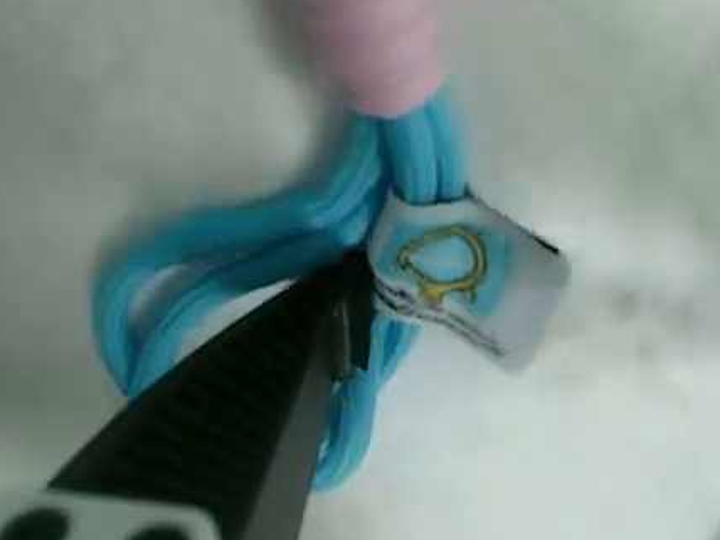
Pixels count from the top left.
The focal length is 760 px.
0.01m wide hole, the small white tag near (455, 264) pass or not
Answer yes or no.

No

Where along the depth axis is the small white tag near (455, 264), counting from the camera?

About 13.7cm

